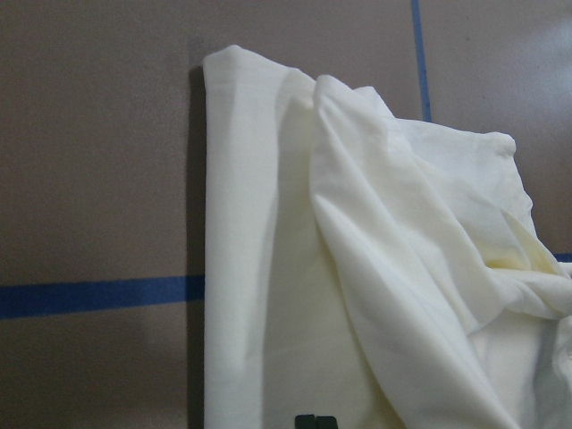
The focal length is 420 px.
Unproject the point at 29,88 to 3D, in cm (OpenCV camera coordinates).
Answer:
(-8.7, -4.4, 14.1)

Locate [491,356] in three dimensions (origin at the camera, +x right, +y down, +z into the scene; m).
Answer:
(0.139, 0.095, 0.283)

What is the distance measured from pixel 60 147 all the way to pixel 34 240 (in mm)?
33

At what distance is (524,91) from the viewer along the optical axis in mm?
403

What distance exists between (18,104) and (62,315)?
0.072m

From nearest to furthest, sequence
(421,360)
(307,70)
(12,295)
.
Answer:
(12,295)
(421,360)
(307,70)

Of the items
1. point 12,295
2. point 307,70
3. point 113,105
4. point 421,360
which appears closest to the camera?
point 12,295

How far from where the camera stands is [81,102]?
151 millimetres

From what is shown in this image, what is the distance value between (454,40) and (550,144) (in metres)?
0.181

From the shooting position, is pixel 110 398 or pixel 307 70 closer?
pixel 110 398

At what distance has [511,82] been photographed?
0.388m

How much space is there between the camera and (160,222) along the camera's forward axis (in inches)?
6.40

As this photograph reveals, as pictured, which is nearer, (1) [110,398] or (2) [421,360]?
(1) [110,398]

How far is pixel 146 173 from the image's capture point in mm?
162

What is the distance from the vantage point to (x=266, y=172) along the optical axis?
18.8 centimetres

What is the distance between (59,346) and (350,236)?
116mm

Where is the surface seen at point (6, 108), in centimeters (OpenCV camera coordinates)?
(-9.2, -3.6, 13.6)

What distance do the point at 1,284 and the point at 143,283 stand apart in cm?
4.4

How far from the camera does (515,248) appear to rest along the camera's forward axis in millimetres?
269

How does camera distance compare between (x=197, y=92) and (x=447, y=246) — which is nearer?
(x=197, y=92)

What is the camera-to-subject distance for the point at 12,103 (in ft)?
0.450

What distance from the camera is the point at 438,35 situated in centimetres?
31.5

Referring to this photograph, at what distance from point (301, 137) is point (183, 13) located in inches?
2.95
